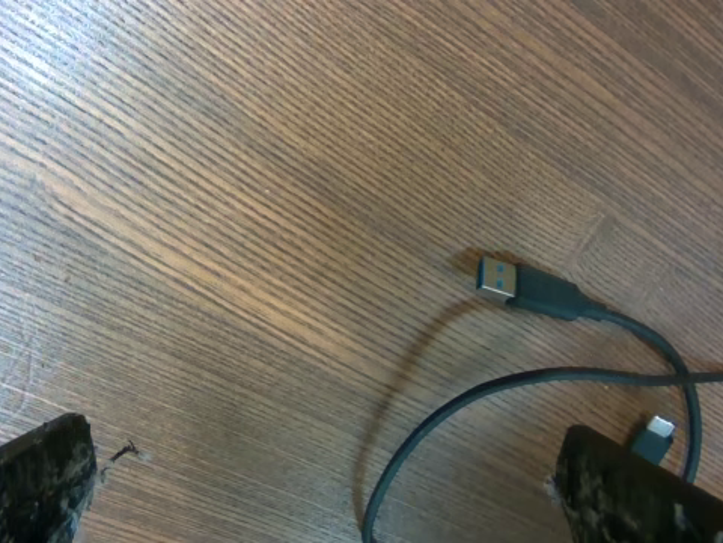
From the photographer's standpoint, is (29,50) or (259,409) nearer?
(29,50)

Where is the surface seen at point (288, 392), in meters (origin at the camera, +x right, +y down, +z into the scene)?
(-0.026, 0.043, 0.171)

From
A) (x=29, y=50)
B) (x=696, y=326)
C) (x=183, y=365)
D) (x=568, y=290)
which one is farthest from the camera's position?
(x=696, y=326)

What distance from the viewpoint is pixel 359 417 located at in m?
0.180

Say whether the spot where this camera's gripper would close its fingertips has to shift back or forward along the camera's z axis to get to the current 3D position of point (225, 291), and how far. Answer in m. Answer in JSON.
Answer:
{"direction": "forward", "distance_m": 0.063}

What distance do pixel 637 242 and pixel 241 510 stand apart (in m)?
0.178

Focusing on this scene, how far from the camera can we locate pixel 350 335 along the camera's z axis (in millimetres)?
171

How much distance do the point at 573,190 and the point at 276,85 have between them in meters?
0.108

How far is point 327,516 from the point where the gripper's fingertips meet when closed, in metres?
0.111

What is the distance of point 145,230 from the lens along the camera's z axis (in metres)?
0.148

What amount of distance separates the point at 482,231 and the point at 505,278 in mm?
18

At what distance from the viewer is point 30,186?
0.137 meters

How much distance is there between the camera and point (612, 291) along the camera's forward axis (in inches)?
7.51

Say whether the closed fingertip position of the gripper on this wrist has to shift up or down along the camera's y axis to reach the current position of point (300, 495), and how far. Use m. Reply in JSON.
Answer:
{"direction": "down", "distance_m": 0.050}

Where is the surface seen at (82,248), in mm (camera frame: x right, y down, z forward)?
(-86, -7, 144)

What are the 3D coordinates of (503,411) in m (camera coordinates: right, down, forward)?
(0.055, 0.054, 0.193)

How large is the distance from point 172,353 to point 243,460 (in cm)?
4.8

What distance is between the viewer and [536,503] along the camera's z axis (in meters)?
0.208

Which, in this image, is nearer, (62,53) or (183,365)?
(62,53)

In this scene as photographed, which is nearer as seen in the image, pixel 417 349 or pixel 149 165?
pixel 149 165

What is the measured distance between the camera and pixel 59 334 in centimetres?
14.9

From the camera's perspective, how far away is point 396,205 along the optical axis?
164 mm

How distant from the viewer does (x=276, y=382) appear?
0.169m

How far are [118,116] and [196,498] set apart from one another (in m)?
0.133

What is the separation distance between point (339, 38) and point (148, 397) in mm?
131

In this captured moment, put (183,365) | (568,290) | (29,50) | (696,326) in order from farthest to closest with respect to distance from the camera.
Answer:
1. (696,326)
2. (568,290)
3. (183,365)
4. (29,50)

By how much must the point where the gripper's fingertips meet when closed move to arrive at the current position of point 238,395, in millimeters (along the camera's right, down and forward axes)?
(-36, 9, 73)
